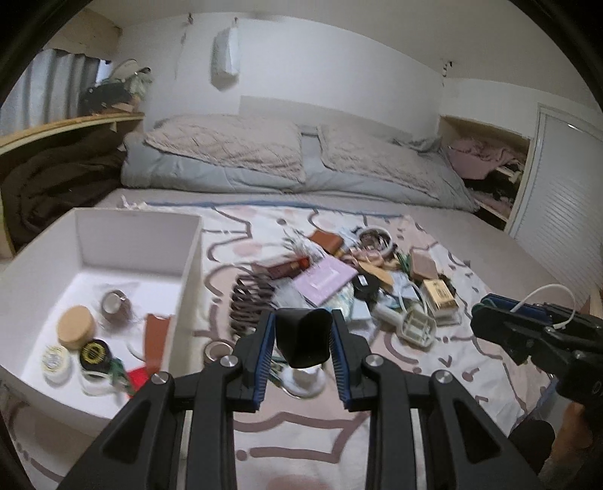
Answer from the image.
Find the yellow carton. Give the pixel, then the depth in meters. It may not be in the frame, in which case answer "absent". 439,295, 0.365 metres
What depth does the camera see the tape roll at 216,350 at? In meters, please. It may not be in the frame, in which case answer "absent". About 0.237 metres
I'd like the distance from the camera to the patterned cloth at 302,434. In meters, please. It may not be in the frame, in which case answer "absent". About 0.188 metres
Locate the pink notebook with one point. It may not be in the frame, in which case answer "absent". 328,278
